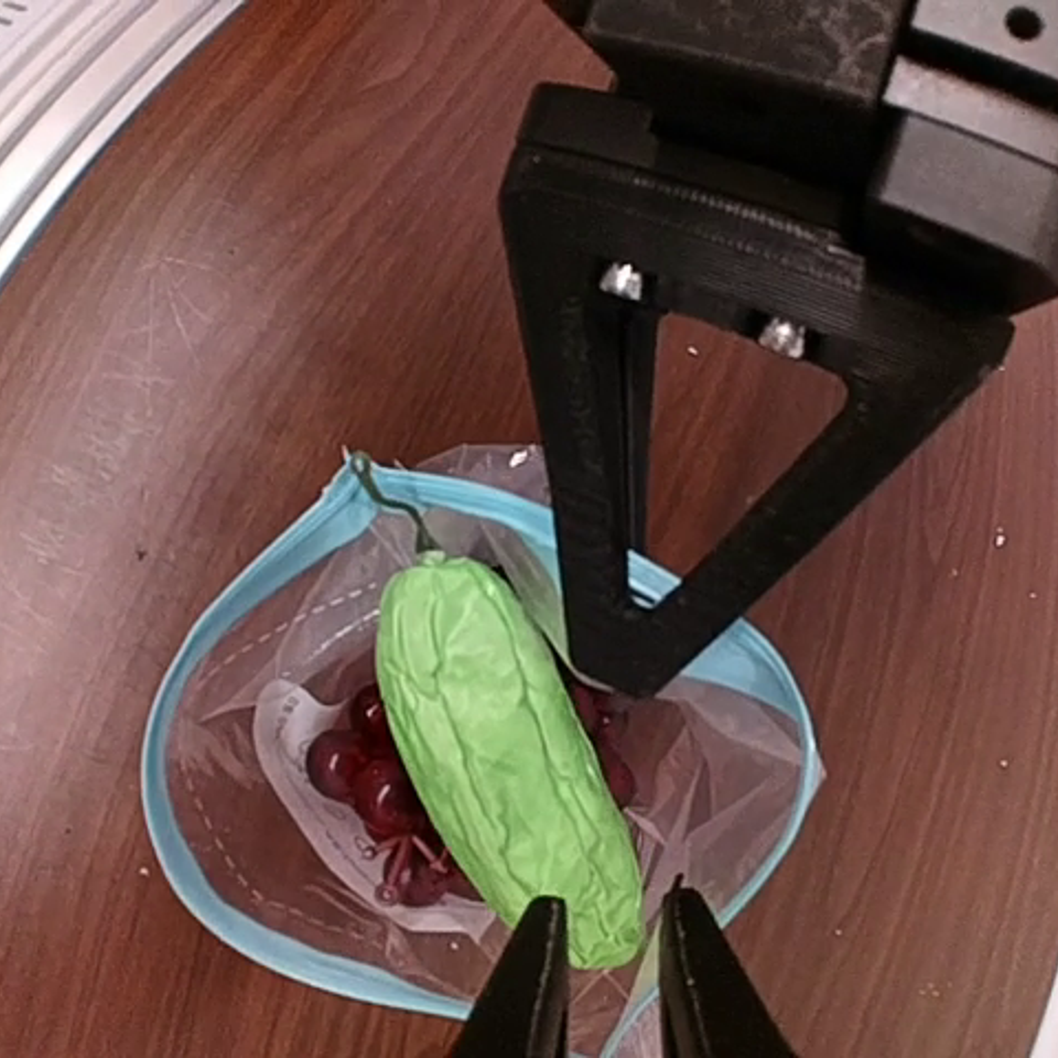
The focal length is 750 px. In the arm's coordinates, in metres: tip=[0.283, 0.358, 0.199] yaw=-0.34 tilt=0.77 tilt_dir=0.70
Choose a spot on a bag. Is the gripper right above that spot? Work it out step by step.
Bag: pixel (263, 858)
Going straight down, the gripper lands at: (528, 874)
Offset right in the image: about -0.047 m
Offset up in the image: about -0.026 m (as if seen from straight overhead; perspective puts the point's pixel above the landing spot)
Image right, in the arm's axes = (cos(yaw), sin(yaw)) = (cos(-0.34), sin(-0.34)) = (0.943, -0.333)
Image up, in the arm's axes = (-sin(yaw), cos(yaw)) = (0.333, 0.943)
Move = offset right * image right + offset up * image up = -0.047 * (0.943, -0.333) + (-0.026) * (0.333, 0.943) = (-0.053, -0.009) m
New position = tip + move = (0.283, 0.358) + (-0.053, -0.009) = (0.230, 0.349) m
Distance to move = sqrt((-0.053)^2 + (-0.009)^2) = 0.054 m
Lined up (within 0.02 m)? 0.054 >= 0.02, so no
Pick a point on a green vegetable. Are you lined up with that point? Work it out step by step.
Green vegetable: pixel (492, 743)
Going straight down, the gripper lands at: (528, 874)
Offset right in the image: about -0.006 m
Offset up in the image: about 0.025 m
Image right, in the arm's axes = (cos(yaw), sin(yaw)) = (cos(-0.34), sin(-0.34)) = (0.943, -0.333)
Image up, in the arm's axes = (-sin(yaw), cos(yaw)) = (0.333, 0.943)
Move = offset right * image right + offset up * image up = -0.006 * (0.943, -0.333) + 0.025 * (0.333, 0.943) = (0.003, 0.026) m
New position = tip + move = (0.283, 0.358) + (0.003, 0.026) = (0.286, 0.384) m
Distance to move = sqrt(0.003^2 + 0.026^2) = 0.026 m
Lined up (within 0.02 m)? 0.026 >= 0.02, so no
